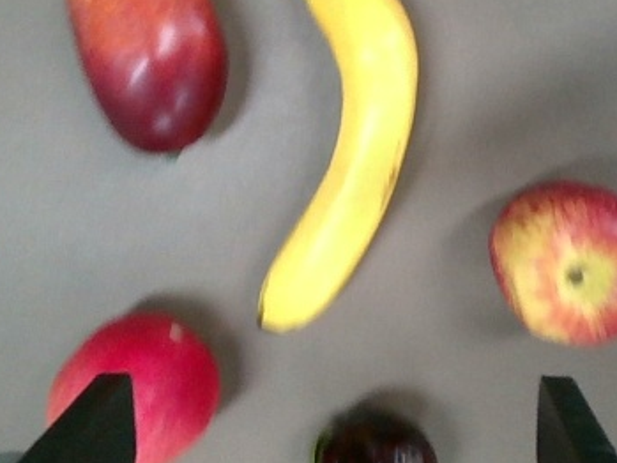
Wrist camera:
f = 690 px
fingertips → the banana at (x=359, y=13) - 19.0 cm.
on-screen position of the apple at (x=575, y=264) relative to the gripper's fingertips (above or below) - Above.
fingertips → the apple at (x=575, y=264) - 15.6 cm.
